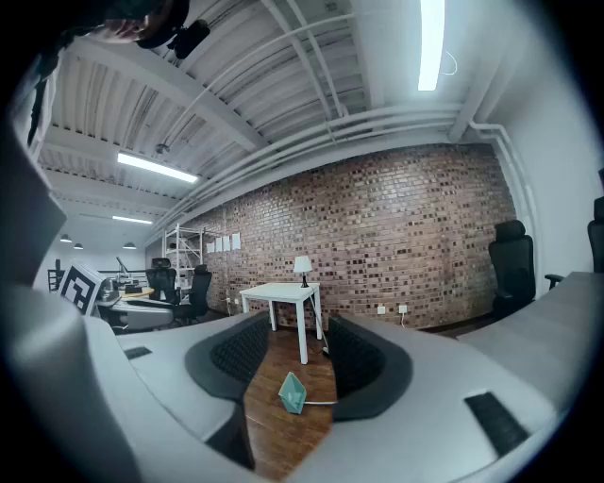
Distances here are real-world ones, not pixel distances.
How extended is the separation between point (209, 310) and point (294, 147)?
353.2 centimetres

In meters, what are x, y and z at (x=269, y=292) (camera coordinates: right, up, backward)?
(-0.355, -0.584, -1.448)

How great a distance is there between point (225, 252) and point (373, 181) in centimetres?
272.4

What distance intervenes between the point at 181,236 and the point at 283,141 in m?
3.233

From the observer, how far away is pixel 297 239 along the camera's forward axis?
1907 mm

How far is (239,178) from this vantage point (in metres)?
2.177

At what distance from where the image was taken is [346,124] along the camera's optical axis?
4.659ft

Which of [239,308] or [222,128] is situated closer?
[222,128]

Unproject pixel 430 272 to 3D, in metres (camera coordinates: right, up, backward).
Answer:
(1.401, -0.365, -1.213)

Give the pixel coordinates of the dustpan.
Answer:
[291,393]

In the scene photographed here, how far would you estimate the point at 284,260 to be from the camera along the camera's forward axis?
1.971 meters

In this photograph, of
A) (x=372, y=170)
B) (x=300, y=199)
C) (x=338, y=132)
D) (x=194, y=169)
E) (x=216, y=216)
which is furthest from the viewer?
(x=216, y=216)

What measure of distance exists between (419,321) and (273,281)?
77.42 inches

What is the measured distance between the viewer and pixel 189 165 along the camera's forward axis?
207.0 cm

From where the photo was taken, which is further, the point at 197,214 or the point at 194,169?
the point at 197,214

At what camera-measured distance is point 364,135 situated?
1402 mm

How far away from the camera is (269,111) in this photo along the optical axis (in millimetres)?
1397

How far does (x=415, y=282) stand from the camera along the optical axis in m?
1.277
